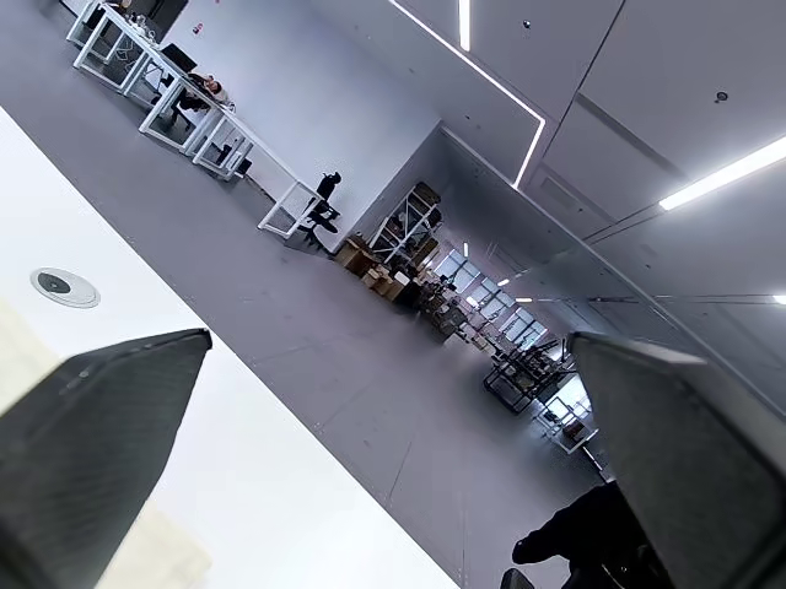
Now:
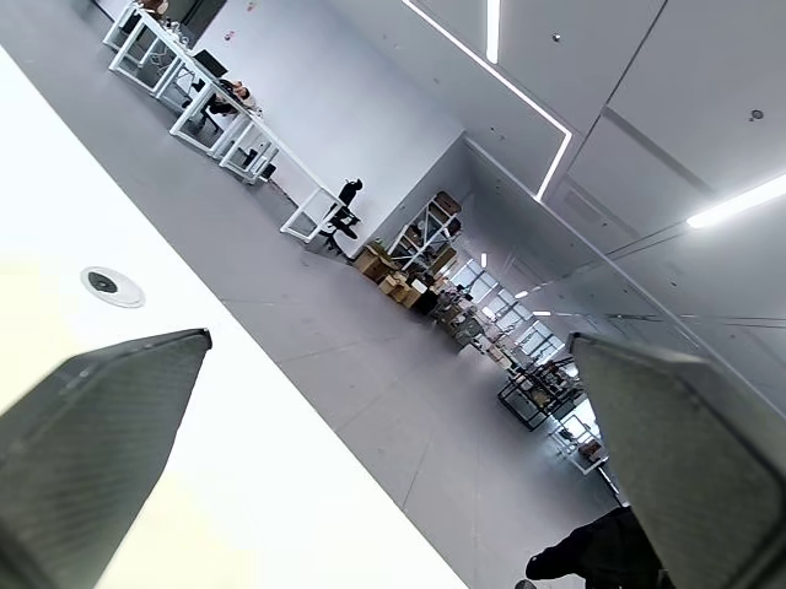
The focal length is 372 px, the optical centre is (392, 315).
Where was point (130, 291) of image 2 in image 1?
[84, 291]
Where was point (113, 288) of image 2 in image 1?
[66, 289]
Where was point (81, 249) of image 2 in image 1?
[32, 251]
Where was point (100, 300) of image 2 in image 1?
[51, 301]
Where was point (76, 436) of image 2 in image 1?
on the gripper
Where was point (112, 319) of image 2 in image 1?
[66, 320]
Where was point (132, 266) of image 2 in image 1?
[84, 265]
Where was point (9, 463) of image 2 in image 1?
on the gripper
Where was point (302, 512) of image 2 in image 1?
[263, 499]
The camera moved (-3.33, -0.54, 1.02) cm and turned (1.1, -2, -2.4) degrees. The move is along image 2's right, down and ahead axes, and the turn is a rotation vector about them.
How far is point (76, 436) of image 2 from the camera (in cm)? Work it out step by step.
Same point in image 1: it moves with the camera, so can't triangulate
Depth ≈ 5.4 cm
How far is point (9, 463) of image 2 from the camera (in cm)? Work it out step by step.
Same point in image 1: it moves with the camera, so can't triangulate
Depth ≈ 4.4 cm
